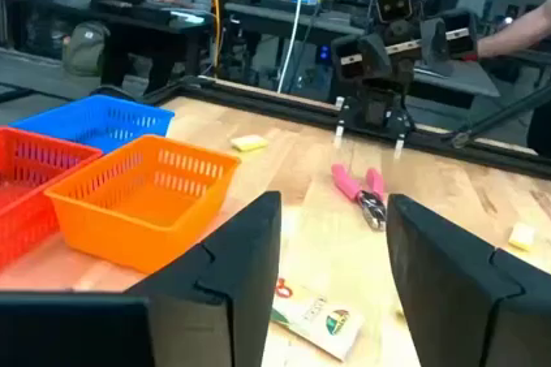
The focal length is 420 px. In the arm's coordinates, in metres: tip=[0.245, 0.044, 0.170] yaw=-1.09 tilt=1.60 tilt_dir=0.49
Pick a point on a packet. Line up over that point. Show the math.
Packet: at (315, 322)
Where the gripper would land: below the image
Gap right in the image ≈ 0.045 m
Gap up in the image ≈ 0.170 m
Image right, in the arm's axes = (cos(yaw), sin(yaw)) = (cos(-1.09), sin(-1.09)) = (0.462, -0.887)
Image up, in the arm's axes = (-sin(yaw), cos(yaw)) = (0.887, 0.462)
Move = gap right · image right + gap up · image up = 0.045 · (0.462, -0.887) + 0.170 · (0.887, 0.462) = (0.172, 0.039) m
Target = tip + move = (0.245, 0.044) + (0.172, 0.039) = (0.417, 0.083) m
Distance to move = √(0.172² + 0.039²) = 0.176 m
Already lined up (within 0.02 m)? 0.176 ≥ 0.02, so no
